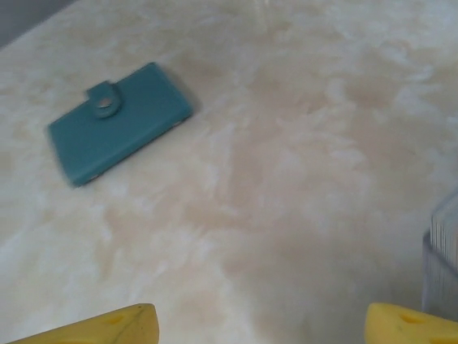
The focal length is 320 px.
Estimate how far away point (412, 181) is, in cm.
19.6
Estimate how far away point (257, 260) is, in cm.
19.0
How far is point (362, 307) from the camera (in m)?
0.17
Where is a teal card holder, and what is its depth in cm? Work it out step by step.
Location: (127, 113)
Edge pixels: (57, 156), (171, 82)
Size in pixels = √((171 − 57)² + (156 − 82)²) = 136 px
Actual size ≈ 10.2 cm
Depth = focal length × actual size ÷ size in pixels = 320 × 10.2 ÷ 136 = 24.0 cm
